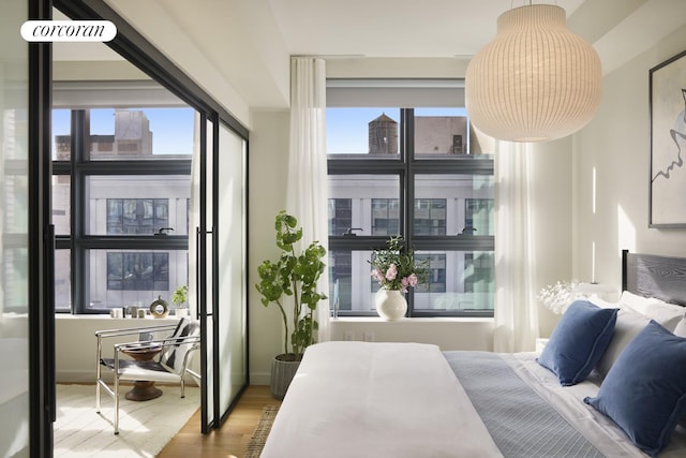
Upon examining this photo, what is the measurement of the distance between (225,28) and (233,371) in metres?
2.56

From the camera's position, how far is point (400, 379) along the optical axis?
7.85 ft

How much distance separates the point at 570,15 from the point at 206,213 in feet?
9.54

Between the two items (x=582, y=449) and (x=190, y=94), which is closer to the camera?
(x=582, y=449)

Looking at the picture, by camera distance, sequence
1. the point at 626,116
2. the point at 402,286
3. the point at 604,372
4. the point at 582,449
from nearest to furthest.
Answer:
the point at 582,449 < the point at 604,372 < the point at 626,116 < the point at 402,286

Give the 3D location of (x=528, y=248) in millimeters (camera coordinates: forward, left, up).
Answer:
(4293, -1568, -163)

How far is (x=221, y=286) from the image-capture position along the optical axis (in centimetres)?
366

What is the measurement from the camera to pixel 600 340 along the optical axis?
8.46 ft

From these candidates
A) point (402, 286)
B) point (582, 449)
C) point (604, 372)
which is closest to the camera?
point (582, 449)

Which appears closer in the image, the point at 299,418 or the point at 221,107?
the point at 299,418

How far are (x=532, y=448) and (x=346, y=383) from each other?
0.84 meters

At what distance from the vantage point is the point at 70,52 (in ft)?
11.8

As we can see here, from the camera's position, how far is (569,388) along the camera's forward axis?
8.09 feet

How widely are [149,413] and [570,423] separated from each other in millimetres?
3046

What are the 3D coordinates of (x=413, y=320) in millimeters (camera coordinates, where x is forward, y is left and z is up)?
(4418, -609, -791)

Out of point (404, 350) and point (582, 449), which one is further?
point (404, 350)

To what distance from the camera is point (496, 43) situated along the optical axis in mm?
2146

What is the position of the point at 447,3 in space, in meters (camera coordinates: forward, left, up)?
(3.37, -0.69, 1.49)

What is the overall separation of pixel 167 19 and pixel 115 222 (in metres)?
2.89

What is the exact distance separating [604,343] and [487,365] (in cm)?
61

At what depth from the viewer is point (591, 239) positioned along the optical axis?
4.10m

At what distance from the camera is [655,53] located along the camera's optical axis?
3193 millimetres

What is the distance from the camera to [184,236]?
4.81 m
